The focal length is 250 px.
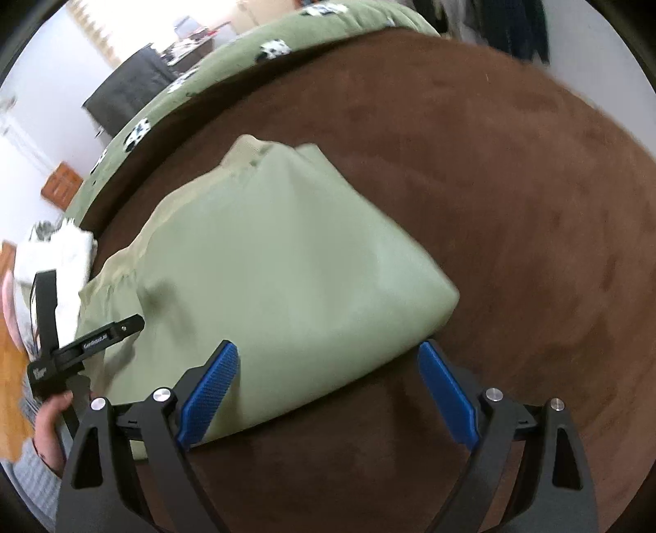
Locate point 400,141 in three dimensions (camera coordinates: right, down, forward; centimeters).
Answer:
(8.3, -14.9, 24.7)

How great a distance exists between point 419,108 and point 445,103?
3.9 cm

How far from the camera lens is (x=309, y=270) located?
6.35 inches

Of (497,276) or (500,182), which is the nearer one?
(497,276)

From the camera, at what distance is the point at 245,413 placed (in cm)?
14.5

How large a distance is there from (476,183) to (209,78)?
601 millimetres

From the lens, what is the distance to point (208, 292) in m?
0.182

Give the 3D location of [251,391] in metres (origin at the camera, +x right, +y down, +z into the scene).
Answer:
(-0.047, 0.073, 0.143)

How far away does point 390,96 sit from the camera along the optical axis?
11.74 inches

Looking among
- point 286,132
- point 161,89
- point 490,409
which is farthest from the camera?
point 161,89

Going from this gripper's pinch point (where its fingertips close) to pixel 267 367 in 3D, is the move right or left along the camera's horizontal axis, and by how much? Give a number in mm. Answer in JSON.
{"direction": "left", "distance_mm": 36}

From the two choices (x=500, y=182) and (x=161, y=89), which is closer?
(x=500, y=182)

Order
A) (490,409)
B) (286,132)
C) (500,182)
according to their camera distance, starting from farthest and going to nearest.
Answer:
(286,132)
(500,182)
(490,409)

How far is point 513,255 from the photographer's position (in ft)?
0.523

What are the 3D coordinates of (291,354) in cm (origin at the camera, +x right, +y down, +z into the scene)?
(-2.0, 4.6, 14.1)

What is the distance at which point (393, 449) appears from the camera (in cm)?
13.2

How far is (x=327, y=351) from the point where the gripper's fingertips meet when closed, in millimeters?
10

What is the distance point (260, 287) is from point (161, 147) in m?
0.578

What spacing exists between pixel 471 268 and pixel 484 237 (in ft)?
0.103

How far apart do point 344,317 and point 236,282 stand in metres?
0.085

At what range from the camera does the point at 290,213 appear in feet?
0.617

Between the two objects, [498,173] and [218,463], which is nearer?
[218,463]

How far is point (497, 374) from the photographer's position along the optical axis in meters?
0.130

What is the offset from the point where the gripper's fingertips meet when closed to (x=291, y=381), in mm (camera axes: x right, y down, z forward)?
(-22, 27, 12)

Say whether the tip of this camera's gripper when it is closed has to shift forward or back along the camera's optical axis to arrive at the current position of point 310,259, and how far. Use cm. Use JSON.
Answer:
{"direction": "forward", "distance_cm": 3.5}

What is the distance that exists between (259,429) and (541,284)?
24.2 cm

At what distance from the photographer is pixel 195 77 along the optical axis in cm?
41.6
